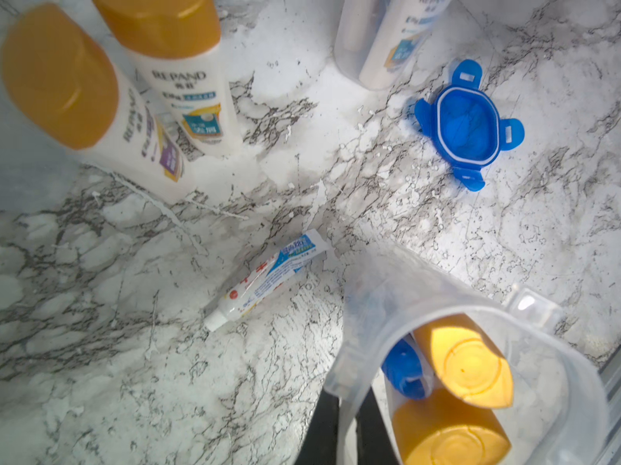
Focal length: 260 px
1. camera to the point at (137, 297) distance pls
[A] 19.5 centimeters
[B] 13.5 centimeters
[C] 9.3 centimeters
[A] 19.5 centimeters
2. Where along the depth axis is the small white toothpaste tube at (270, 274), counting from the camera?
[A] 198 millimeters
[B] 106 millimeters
[A] 198 millimeters
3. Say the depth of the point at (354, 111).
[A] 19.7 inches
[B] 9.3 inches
[B] 9.3 inches
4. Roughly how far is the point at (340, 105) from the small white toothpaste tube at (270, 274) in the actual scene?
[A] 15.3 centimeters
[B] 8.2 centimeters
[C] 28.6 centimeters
[A] 15.3 centimeters
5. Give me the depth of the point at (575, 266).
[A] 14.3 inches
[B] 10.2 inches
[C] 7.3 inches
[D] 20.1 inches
[B] 10.2 inches
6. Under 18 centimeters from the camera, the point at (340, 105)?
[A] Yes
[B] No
[B] No
